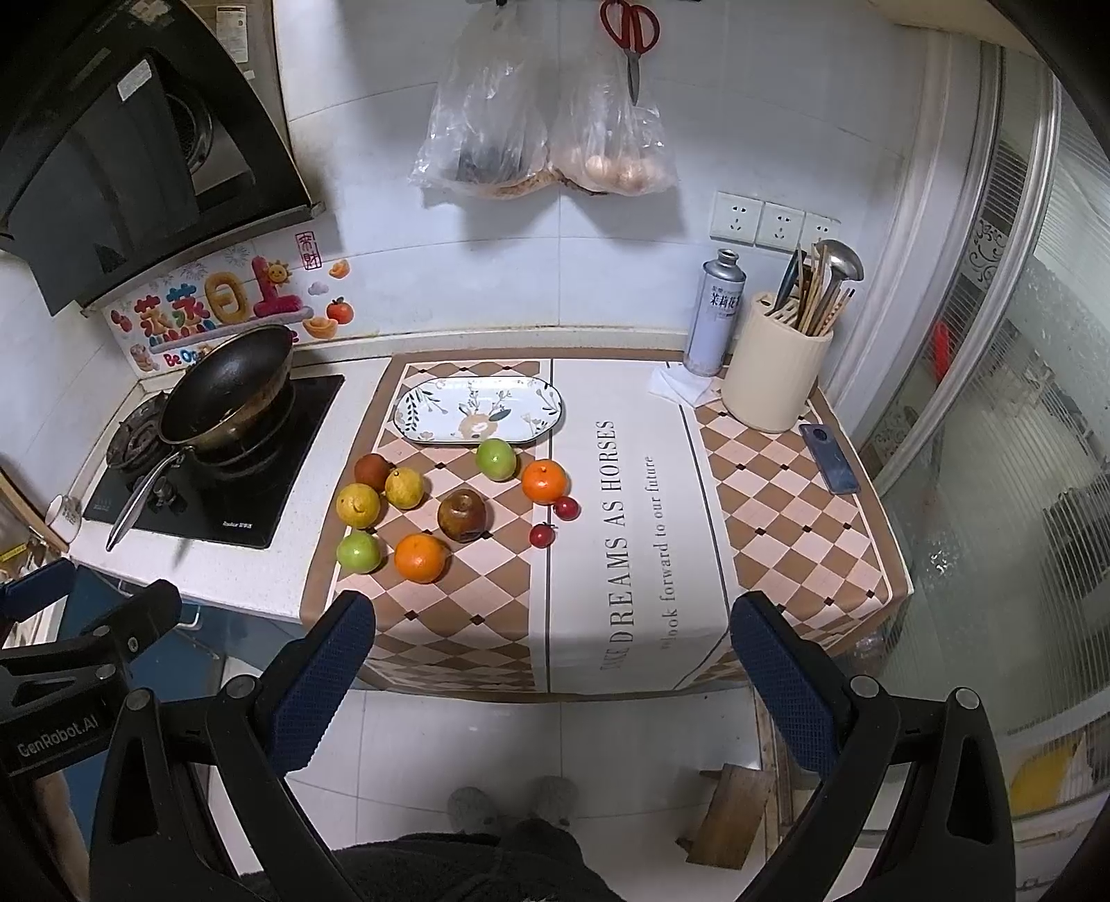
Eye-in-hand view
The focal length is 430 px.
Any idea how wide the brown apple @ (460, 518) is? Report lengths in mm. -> about 64 mm
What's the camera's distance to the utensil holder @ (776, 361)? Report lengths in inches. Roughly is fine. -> about 23 in
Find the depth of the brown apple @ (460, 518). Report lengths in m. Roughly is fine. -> about 0.53 m
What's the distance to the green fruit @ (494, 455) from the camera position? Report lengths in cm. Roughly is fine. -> about 60 cm
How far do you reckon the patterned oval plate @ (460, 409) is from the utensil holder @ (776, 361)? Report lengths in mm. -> about 527 mm
